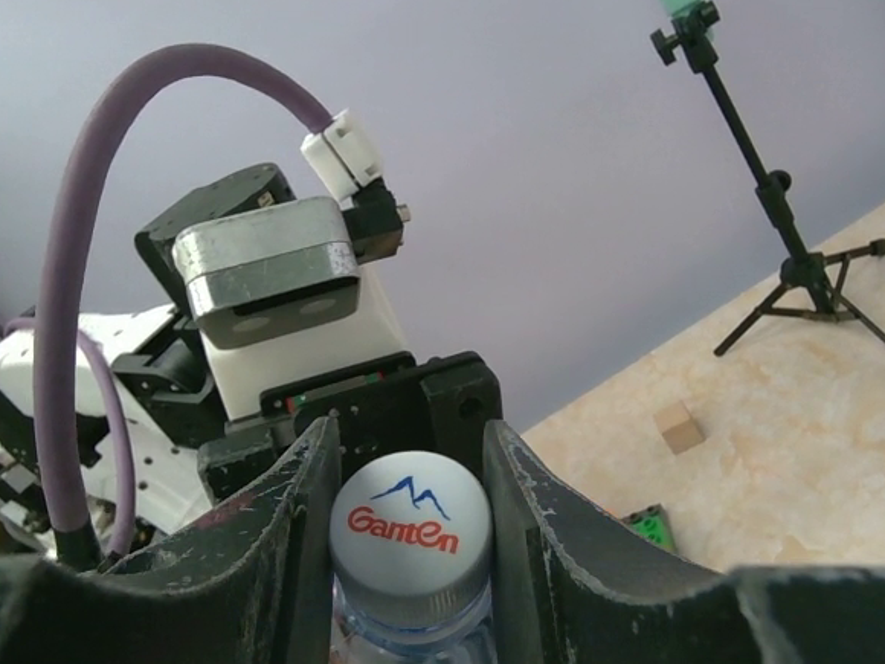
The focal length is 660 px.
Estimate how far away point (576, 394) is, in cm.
82.8
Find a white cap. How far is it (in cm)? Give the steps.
Pixel: (409, 538)
Opposite edges: (411, 452), (411, 628)
Size in pixels = 628 − 452 = 176 px
Real size ≈ 3.1 cm
Distance from the camera = focal length × real size ÷ size in pixels = 660 × 3.1 ÷ 176 = 11.6 cm
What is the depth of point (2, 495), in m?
0.754
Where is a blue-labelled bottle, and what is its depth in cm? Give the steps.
Pixel: (414, 654)
Opposite edges: (336, 579), (489, 579)
Size in pixels = 489 − 336 = 153 px
Real size ≈ 2.6 cm
Distance from the camera = focal length × real size ÷ size in pixels = 660 × 2.6 ÷ 153 = 11.2 cm
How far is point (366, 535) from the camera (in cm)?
11.5
